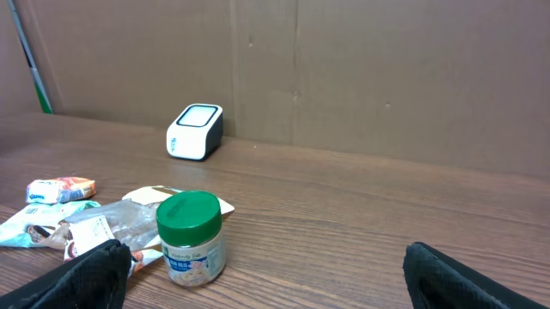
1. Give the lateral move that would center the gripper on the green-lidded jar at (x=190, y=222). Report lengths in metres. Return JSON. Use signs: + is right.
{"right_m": -0.081}
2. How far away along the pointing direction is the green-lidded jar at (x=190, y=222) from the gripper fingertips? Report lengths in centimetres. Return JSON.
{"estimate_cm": 14.7}
